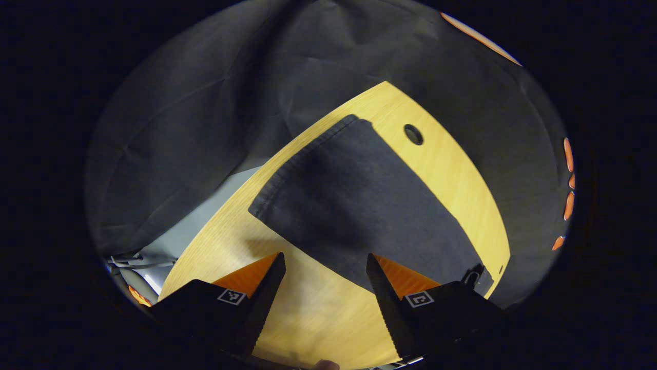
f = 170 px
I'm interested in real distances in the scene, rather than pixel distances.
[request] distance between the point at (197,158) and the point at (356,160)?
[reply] Close to 53.6cm.
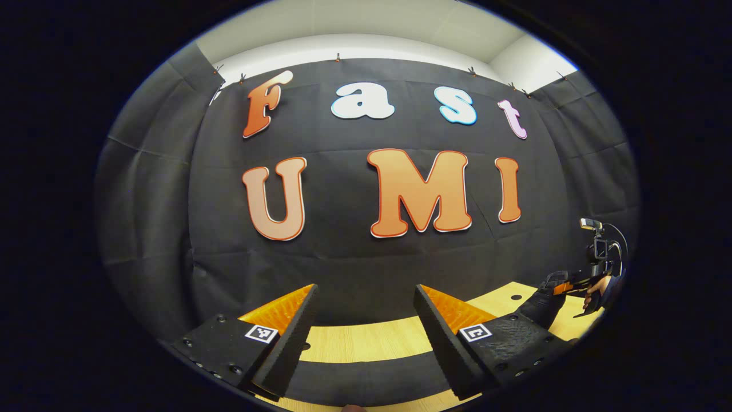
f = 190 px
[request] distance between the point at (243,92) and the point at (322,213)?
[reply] Close to 85.0cm.
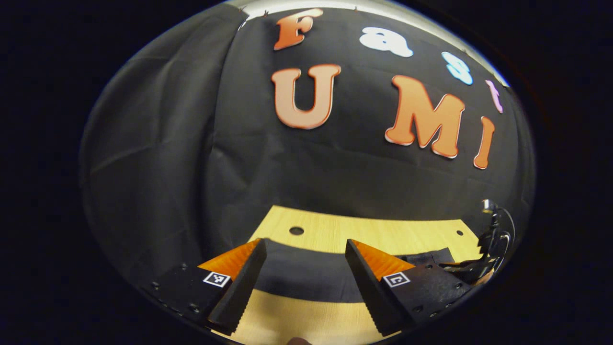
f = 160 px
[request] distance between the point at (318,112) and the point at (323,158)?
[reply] Close to 20.7cm.
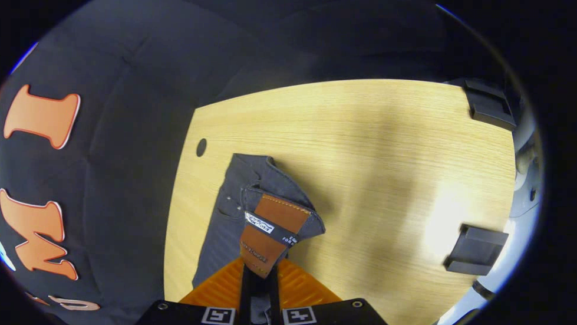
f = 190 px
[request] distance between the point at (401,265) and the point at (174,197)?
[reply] Close to 60.2cm.
